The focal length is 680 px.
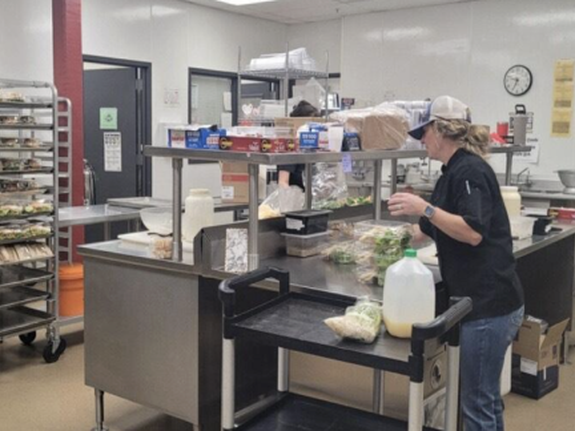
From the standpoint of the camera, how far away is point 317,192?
3.75 meters

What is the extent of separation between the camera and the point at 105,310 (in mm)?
3171

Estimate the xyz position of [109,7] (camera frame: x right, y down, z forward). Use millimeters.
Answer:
(-1690, -1984, 6594)

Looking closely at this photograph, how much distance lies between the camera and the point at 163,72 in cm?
717

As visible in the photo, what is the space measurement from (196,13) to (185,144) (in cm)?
511

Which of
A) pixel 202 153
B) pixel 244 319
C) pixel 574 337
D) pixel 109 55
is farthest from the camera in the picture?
pixel 109 55

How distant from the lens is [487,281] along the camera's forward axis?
2.38 metres

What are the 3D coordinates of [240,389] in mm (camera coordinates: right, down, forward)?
(-208, 766, 3029)

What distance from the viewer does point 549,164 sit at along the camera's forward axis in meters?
6.73

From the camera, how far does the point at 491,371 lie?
2460mm

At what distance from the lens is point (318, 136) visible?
275 centimetres

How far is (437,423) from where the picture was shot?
2766 mm

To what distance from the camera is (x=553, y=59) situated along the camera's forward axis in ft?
21.7

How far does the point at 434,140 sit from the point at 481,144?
0.17 meters

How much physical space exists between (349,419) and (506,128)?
8.62 ft

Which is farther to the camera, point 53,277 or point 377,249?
point 53,277

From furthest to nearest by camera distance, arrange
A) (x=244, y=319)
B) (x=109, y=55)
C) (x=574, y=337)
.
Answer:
(x=109, y=55), (x=574, y=337), (x=244, y=319)

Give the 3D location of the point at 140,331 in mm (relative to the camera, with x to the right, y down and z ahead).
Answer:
(-647, 513, 3045)

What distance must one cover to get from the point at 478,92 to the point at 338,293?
538 cm

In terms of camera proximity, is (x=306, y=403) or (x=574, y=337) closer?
(x=306, y=403)

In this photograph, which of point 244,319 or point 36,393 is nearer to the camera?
point 244,319

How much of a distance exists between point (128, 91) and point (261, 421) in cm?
545

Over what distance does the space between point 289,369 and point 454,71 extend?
533 centimetres
